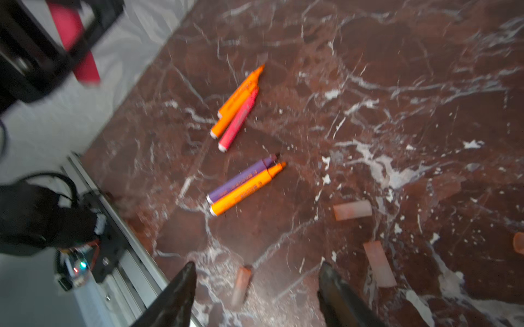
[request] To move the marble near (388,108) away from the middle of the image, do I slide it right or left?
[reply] right
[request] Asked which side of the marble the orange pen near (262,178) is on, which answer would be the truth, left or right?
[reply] left
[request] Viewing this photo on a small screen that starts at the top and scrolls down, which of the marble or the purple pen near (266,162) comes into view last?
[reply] the purple pen
